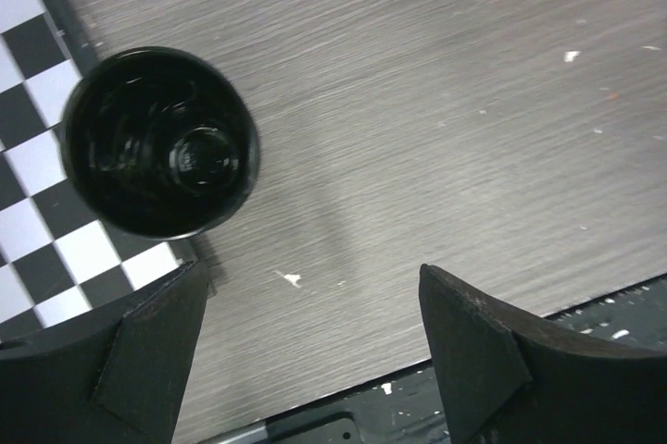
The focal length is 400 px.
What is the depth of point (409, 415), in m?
0.322
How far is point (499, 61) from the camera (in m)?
0.309
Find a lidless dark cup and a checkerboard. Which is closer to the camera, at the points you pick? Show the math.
Lidless dark cup: pixel (161, 154), depth ≈ 25.8 cm
Checkerboard: pixel (31, 263), depth ≈ 28.4 cm
Comparison: 25.8 < 28.4
Closer to the camera: lidless dark cup
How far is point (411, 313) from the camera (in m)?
0.318
